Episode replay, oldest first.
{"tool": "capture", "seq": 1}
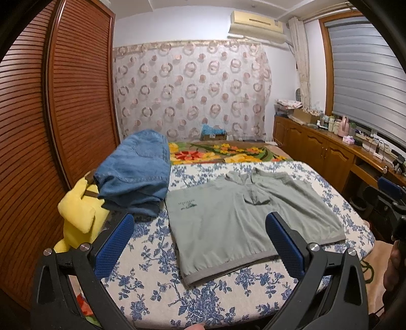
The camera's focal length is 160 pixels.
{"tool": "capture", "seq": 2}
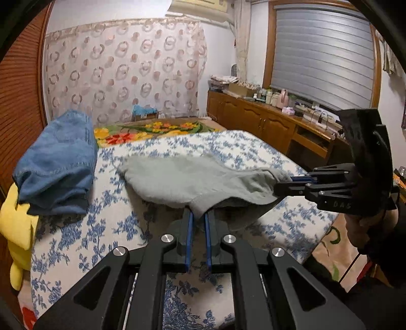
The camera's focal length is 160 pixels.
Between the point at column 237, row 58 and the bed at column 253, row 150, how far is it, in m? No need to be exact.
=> 2.0
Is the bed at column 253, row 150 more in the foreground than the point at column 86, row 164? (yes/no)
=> no
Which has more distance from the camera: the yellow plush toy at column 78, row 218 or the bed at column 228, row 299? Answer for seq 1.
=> yellow plush toy
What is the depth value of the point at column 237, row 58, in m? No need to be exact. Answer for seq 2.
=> 1.7
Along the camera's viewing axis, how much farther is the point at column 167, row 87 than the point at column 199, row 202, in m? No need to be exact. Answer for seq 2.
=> 1.7
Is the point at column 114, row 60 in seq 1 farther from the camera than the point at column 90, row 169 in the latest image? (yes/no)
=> yes
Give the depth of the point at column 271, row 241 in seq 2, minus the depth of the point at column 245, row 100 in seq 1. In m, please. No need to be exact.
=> -1.7
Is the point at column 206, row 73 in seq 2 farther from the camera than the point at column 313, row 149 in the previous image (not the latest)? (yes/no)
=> yes
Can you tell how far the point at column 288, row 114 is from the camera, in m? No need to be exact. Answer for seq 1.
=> 1.8
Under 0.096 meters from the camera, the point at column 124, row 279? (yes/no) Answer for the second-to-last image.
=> no
